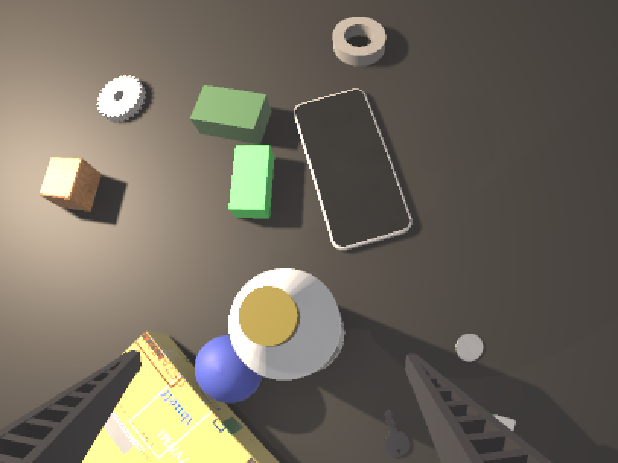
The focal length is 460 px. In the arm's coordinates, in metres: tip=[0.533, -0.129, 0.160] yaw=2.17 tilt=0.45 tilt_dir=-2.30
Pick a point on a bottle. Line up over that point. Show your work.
Bottle: pixel (280, 322)
Spot straight below the gripper: (307, 360)
Offset right in the image ≈ -0.009 m
Offset up in the image ≈ 0.018 m
Image right, in the arm's axes = (cos(yaw), sin(yaw)) = (cos(2.17), sin(2.17)) = (-0.564, 0.826)
Image up, in the arm's axes = (-sin(yaw), cos(yaw)) = (-0.826, -0.564)
Move = offset right * image right + offset up * image up = -0.009 * (-0.564, 0.826) + 0.018 * (-0.826, -0.564) = (-0.010, -0.018) m
Target = tip + move = (0.533, -0.129) + (-0.010, -0.018) = (0.523, -0.147) m
Length of the move = sqrt((-0.010)^2 + (-0.018)^2) = 0.021 m
Already lined up (within 0.02 m)? 0.021 >= 0.02, so no
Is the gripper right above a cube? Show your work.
Cube: pixel (70, 183)
Spot straight below the gripper: (307, 360)
Offset right in the image ≈ -0.245 m
Offset up in the image ≈ 0.159 m
Image right, in the arm's axes = (cos(yaw), sin(yaw)) = (cos(2.17), sin(2.17)) = (-0.564, 0.826)
Image up, in the arm's axes = (-sin(yaw), cos(yaw)) = (-0.826, -0.564)
Move = offset right * image right + offset up * image up = -0.245 * (-0.564, 0.826) + 0.159 * (-0.826, -0.564) = (0.007, -0.292) m
Target = tip + move = (0.533, -0.129) + (0.007, -0.292) = (0.540, -0.421) m
Length of the move = sqrt(0.007^2 + (-0.292)^2) = 0.292 m
Lined up (within 0.02 m)? 0.292 >= 0.02, so no
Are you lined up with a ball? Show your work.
Ball: pixel (224, 372)
Spot straight below the gripper: (307, 360)
Offset right in the image ≈ -0.071 m
Offset up in the image ≈ -0.012 m
Image right, in the arm's axes = (cos(yaw), sin(yaw)) = (cos(2.17), sin(2.17)) = (-0.564, 0.826)
Image up, in the arm's axes = (-sin(yaw), cos(yaw)) = (-0.826, -0.564)
Move = offset right * image right + offset up * image up = -0.071 * (-0.564, 0.826) + (-0.012) * (-0.826, -0.564) = (0.050, -0.052) m
Target = tip + move = (0.533, -0.129) + (0.050, -0.052) = (0.583, -0.181) m
Length of the move = sqrt(0.050^2 + (-0.052)^2) = 0.072 m
Lined up (within 0.02 m)? 0.072 >= 0.02, so no
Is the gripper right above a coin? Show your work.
Coin: pixel (469, 348)
Spot straight below the gripper: (307, 360)
Offset right in the image ≈ 0.129 m
Offset up in the image ≈ 0.006 m
Image right, in the arm's axes = (cos(yaw), sin(yaw)) = (cos(2.17), sin(2.17)) = (-0.564, 0.826)
Image up, in the arm's axes = (-sin(yaw), cos(yaw)) = (-0.826, -0.564)
Move = offset right * image right + offset up * image up = 0.129 * (-0.564, 0.826) + 0.006 * (-0.826, -0.564) = (-0.078, 0.103) m
Target = tip + move = (0.533, -0.129) + (-0.078, 0.103) = (0.455, -0.026) m
Length of the move = sqrt((-0.078)^2 + 0.103^2) = 0.129 m
Lined up (within 0.02 m)? 0.129 >= 0.02, so no
